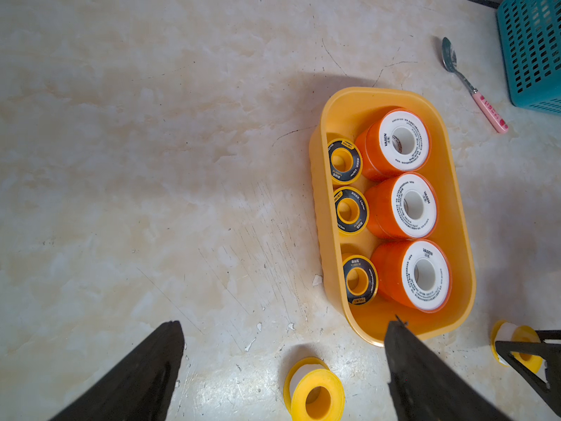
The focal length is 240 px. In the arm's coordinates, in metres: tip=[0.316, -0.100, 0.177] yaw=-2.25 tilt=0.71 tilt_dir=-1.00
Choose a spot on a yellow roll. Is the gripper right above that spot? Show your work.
Yellow roll: at (314, 397)
Where the gripper would land: (237, 286)
Gap right in the picture: about 0.079 m
Gap up in the picture: about -0.103 m
Picture right, in the arm's axes = (cos(yaw), sin(yaw)) = (cos(-2.25), sin(-2.25)) = (-0.628, -0.778)
Picture up, in the arm's axes = (-sin(yaw), cos(yaw)) = (0.778, -0.628)
Move = gap right * picture right + gap up * picture up = 0.079 * (-0.628, -0.778) + (-0.103) * (0.778, -0.628) = (-0.130, 0.003) m
New position = tip + move = (0.316, -0.100) + (-0.130, 0.003) = (0.186, -0.097) m
Distance to move = sqrt((-0.130)^2 + 0.003^2) = 0.130 m
Lined up (within 0.02 m)? 0.130 >= 0.02, so no
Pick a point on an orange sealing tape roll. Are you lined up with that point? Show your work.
Orange sealing tape roll: at (410, 263)
Where the gripper would land: (237, 286)
Gap right in the picture: about 0.174 m
Gap up in the picture: about 0.021 m
Picture right, in the arm's axes = (cos(yaw), sin(yaw)) = (cos(-2.25), sin(-2.25)) = (-0.628, -0.778)
Picture up, in the arm's axes = (-sin(yaw), cos(yaw)) = (0.778, -0.628)
Move = gap right * picture right + gap up * picture up = 0.174 * (-0.628, -0.778) + 0.021 * (0.778, -0.628) = (-0.093, -0.149) m
New position = tip + move = (0.316, -0.100) + (-0.093, -0.149) = (0.223, -0.249) m
Distance to move = sqrt((-0.093)^2 + (-0.149)^2) = 0.176 m
Lined up (within 0.02 m)? 0.176 >= 0.02, so no
